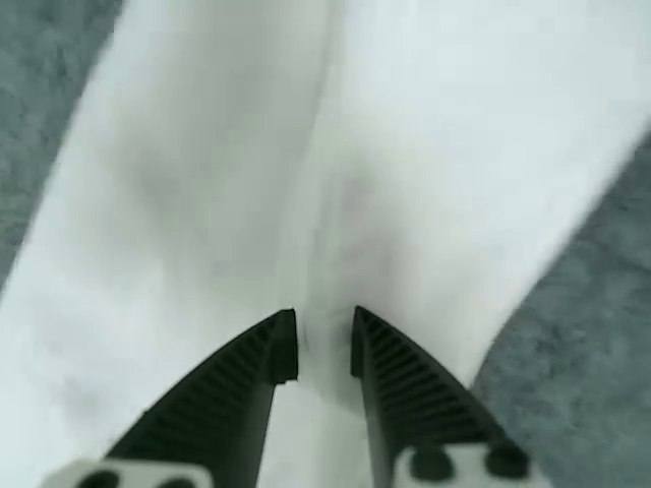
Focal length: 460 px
[request] How far into the scene is point (x=38, y=29), counting from the camera?
[reply] Approximately 5.8 in
[request] Guess how far point (x=529, y=394) is from the lens.
[reply] Approximately 5.7 in
[request] How far away from the viewer does the white shirt @ (x=203, y=154) sit?
[reply] Approximately 5.7 in
[request] i need the depth for point (x=317, y=256)
[reply] Approximately 5.5 in
[request] Find the real distance, not the image one, between the white shirt @ (x=203, y=154) and point (x=474, y=331).
[reply] Approximately 4.0 in
[request] Depth reading at point (x=22, y=223)?
[reply] Approximately 6.2 in
